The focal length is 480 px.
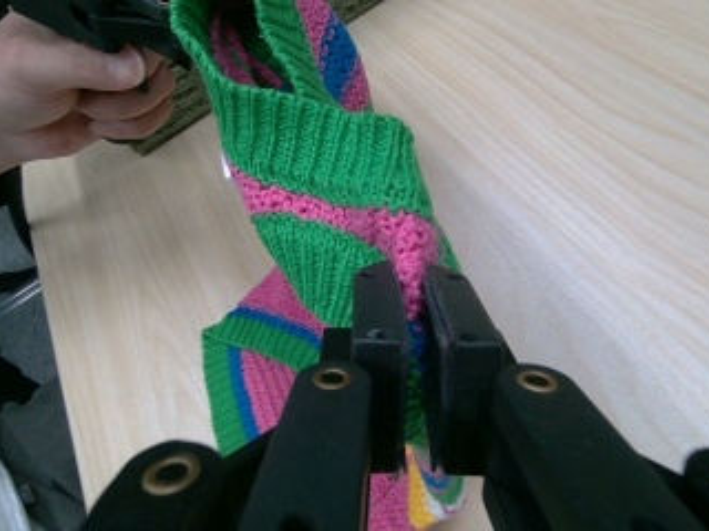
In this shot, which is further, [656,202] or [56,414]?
[56,414]

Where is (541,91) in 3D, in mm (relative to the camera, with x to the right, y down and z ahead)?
(116, -108, 297)

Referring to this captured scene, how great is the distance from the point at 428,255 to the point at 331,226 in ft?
0.11

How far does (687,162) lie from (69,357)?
0.38 m

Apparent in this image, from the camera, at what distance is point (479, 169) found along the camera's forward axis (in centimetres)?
28.4

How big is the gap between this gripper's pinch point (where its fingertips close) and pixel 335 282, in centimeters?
3.3

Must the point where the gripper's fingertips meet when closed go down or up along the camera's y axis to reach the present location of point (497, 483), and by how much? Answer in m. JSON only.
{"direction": "down", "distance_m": 0.025}

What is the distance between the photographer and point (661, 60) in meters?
0.28

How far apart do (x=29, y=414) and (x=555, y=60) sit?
49.0 cm

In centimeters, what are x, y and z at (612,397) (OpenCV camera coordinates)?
(11.1, 5.7, 20.6)

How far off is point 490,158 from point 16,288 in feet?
4.85

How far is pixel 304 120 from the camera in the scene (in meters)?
0.11

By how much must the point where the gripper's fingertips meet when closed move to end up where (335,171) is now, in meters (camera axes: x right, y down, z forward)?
(-0.014, -0.030, 0.010)

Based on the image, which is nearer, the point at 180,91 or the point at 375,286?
the point at 375,286

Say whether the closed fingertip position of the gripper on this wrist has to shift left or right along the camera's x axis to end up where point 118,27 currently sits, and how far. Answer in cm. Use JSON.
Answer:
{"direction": "left", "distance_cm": 9.5}

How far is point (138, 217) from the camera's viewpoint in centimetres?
35.5

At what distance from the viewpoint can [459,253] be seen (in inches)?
10.31

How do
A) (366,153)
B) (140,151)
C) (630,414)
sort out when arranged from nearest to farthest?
1. (366,153)
2. (630,414)
3. (140,151)

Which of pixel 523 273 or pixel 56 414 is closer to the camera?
pixel 523 273

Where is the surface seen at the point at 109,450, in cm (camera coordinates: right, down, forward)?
(-13.7, 10.4, 26.9)

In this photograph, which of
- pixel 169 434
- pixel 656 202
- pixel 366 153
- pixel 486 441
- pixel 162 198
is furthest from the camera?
pixel 162 198

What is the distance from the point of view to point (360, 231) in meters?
0.13

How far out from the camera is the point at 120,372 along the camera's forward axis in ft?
0.96

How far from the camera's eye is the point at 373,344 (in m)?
0.07

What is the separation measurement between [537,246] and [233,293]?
0.581ft

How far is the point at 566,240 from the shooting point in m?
0.25

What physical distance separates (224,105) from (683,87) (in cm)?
27.1
